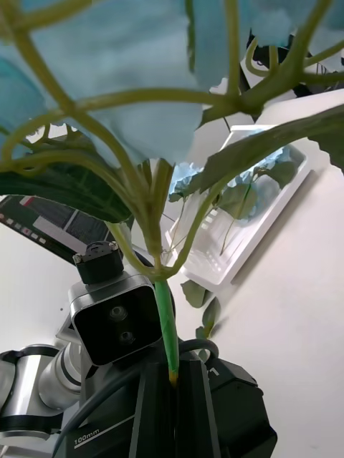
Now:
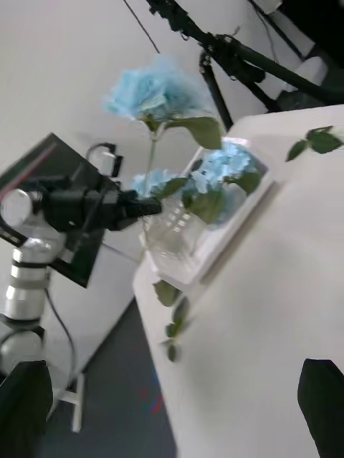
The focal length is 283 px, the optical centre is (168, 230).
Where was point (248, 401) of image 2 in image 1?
[293, 416]
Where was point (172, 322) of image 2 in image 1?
[202, 325]
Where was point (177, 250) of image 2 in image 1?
[205, 249]
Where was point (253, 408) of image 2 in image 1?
[300, 424]
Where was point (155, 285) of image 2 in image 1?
[183, 285]
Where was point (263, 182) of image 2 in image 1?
[300, 172]
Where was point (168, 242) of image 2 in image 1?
[195, 241]
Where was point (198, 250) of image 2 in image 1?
[229, 248]
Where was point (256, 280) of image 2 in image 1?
[295, 280]
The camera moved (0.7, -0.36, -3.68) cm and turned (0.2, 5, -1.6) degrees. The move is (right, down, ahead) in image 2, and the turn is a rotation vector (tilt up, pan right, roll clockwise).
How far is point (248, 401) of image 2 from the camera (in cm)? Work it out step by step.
Match in image 1: (293, 416)
Lens distortion: too large to triangulate
Estimated depth: about 43.1 cm
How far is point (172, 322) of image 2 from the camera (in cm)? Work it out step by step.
Match in image 1: (202, 325)
Lens distortion: small
Without the rotation = (202, 325) rotated by (-0.2, -5, 1.6) degrees = (175, 326)
Disparity in y = 326 - 322 = 4 px, too small to triangulate
Estimated depth: about 71.3 cm
